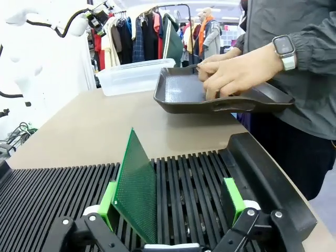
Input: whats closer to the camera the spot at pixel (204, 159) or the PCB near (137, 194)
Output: The PCB near (137, 194).
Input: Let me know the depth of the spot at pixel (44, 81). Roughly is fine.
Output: 871 mm.
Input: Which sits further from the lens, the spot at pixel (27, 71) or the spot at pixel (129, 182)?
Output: The spot at pixel (27, 71).
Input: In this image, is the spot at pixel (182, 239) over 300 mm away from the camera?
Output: No.
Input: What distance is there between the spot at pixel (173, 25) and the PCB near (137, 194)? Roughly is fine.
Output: 1946 mm.
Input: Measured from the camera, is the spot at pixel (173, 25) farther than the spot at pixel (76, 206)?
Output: Yes.
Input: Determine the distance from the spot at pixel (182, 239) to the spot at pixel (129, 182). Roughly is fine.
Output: 74 mm.
